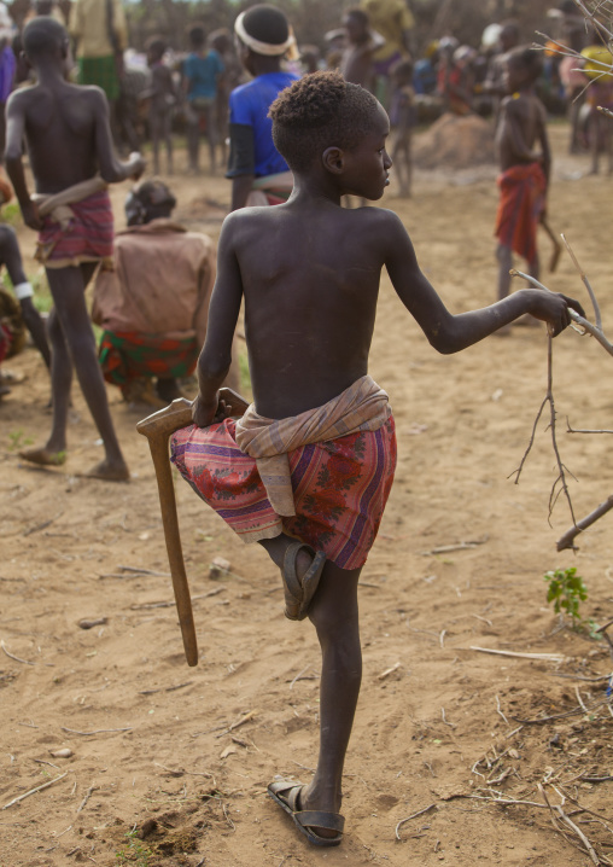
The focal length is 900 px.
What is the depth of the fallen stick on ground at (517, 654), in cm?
289.8
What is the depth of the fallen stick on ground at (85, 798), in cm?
228.9
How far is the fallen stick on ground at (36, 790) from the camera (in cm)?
230.7
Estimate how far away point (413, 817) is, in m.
2.240
